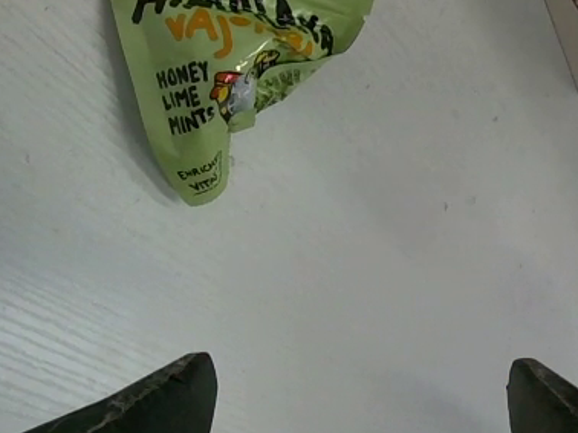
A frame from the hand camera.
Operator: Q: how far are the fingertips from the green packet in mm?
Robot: 126 mm
